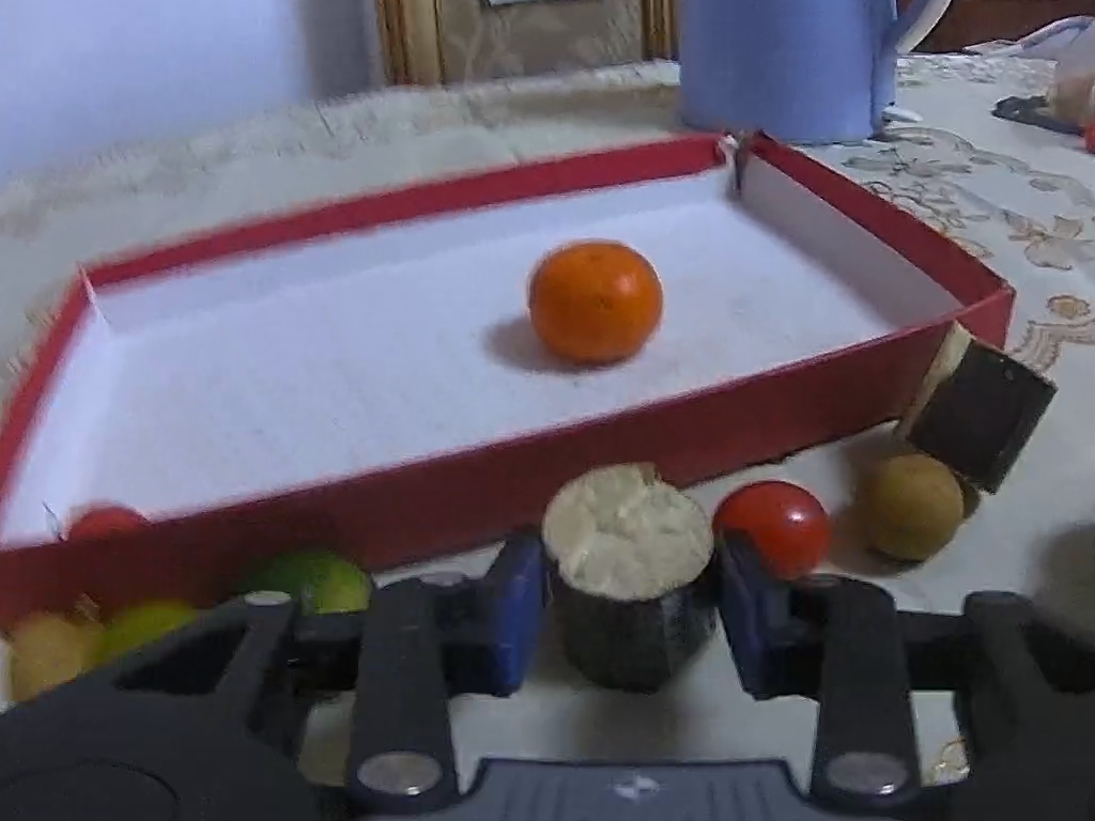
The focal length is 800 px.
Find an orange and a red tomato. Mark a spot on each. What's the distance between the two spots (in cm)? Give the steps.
Orange: pixel (595, 299), depth ≈ 25.2 cm
Red tomato: pixel (785, 522), depth ≈ 17.4 cm
Gap across the image ≈ 7.2 cm
Depth gap = 25.2 - 17.4 = 7.8 cm
Straight-line distance = √(gap across the image² + depth gap²) = √(7.2² + 7.8²) = 10.6 cm
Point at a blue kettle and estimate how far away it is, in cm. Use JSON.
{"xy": [797, 34], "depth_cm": 45.9}
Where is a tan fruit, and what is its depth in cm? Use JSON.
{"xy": [910, 502], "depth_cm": 17.8}
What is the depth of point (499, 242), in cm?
35.0
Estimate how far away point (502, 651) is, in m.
0.098
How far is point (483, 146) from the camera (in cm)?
50.4
